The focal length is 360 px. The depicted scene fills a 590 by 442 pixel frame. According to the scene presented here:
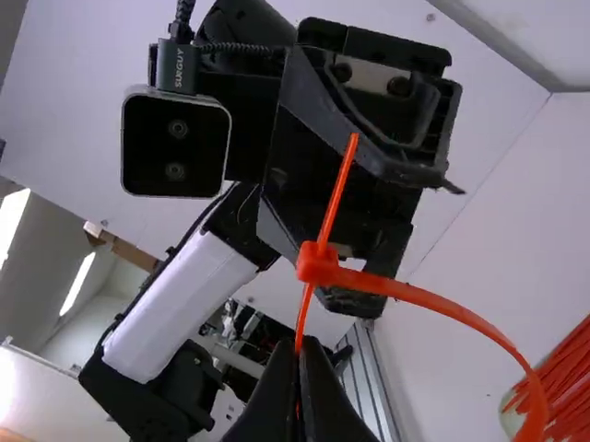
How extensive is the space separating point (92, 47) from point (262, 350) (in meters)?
1.67

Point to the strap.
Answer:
(300, 324)

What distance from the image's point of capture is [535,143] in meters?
0.71

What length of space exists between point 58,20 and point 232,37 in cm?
70.9

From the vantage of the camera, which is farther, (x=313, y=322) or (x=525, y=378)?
(x=313, y=322)

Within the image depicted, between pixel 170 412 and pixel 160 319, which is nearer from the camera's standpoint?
pixel 160 319

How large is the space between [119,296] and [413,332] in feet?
15.58

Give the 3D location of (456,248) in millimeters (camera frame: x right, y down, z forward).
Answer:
(342, 49, 768)

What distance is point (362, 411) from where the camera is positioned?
706 millimetres

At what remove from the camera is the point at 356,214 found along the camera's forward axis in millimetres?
161

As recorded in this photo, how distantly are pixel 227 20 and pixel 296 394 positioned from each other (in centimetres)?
20.4

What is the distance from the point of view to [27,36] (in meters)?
0.70

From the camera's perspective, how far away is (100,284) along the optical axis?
15.052 feet

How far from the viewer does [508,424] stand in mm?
472

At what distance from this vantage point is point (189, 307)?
0.30m

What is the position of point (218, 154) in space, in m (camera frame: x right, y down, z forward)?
(-0.035, -0.032, 0.161)

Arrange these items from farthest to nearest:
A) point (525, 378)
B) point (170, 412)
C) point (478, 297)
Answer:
point (478, 297) > point (525, 378) > point (170, 412)

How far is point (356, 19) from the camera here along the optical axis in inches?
27.75
